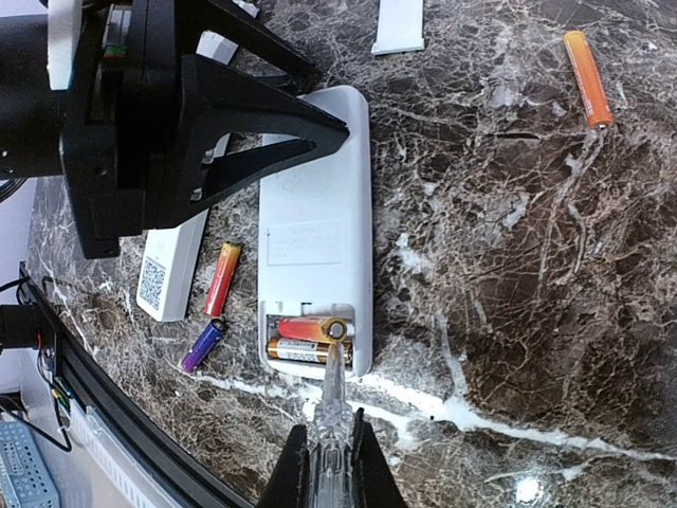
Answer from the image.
Tell me how far into the scene pixel <181, 329> sits, measured from the camera. Report lengths in inches. No need to be exact. Digits only.
9

Tell me how far into the scene pixel <116, 336> sits, measured from the camera. Report lengths in inches. No need to be exact. Digits only.
11

Tell me how far into the scene pixel <92, 428> sits, measured from the camera. Report lengths in inches. No need to be exact. Digits only.
12

Tell me how far into the scene pixel <500, 57> sits, measured from the camera. Report lengths in inches. No need to be exact. Digits only.
5

Tell me how far into the scene pixel <469, 362> sits, measured from the camera. Report lengths in inches. No need to be exact. Digits only.
5

Tell me how far into the scene pixel <566, 336> sits, measured from the camera. Report lengths in inches. No need to be exact. Digits only.
4

